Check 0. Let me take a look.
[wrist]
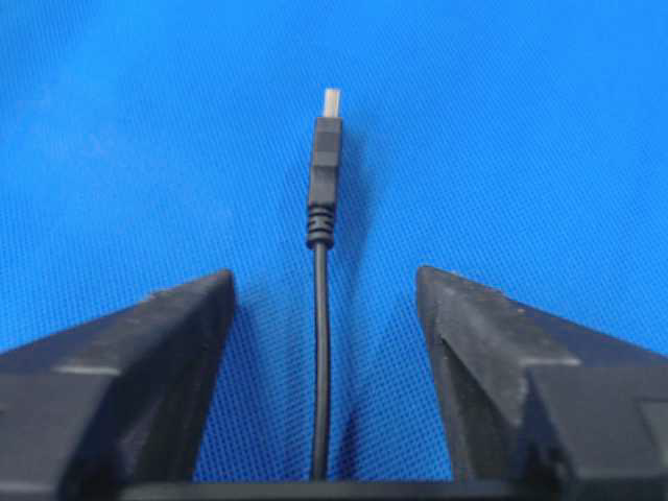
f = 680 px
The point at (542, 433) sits 85 mm from the camera.
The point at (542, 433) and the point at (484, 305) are 40 mm apart.
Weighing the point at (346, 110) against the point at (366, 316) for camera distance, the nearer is the point at (366, 316).
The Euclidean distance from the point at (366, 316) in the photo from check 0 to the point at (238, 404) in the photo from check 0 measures 37 mm.
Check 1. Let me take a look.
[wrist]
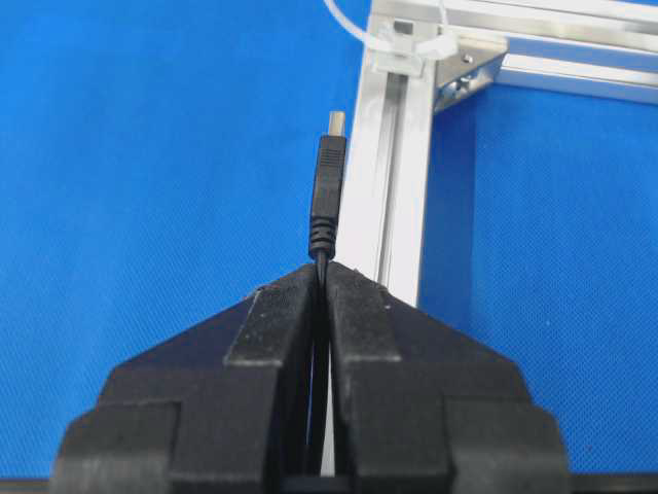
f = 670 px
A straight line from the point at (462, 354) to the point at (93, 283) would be 172 mm long.
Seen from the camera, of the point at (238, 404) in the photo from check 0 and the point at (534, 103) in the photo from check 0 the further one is the point at (534, 103) in the photo from check 0.
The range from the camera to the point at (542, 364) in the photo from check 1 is 222 mm.
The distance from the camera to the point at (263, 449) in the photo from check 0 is 149 mm.
